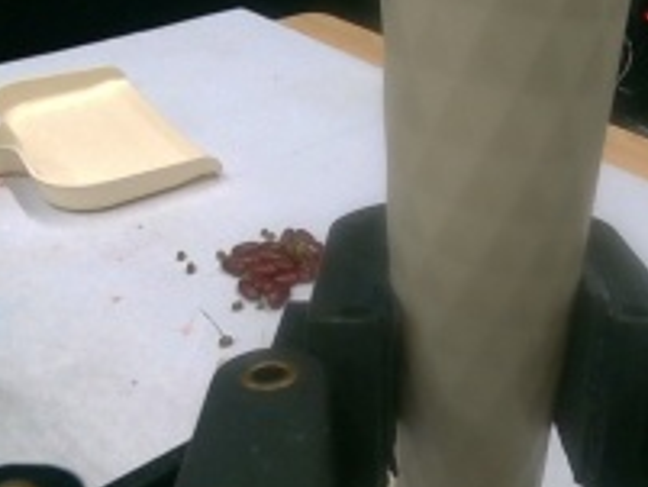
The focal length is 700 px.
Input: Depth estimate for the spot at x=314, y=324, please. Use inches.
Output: 3.0
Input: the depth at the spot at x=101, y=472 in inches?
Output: 10.8
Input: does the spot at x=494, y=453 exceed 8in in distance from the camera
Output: No
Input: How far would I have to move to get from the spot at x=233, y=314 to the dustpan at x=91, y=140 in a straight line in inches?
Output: 8.3
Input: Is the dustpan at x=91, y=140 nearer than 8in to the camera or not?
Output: No
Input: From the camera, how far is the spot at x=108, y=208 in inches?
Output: 16.7
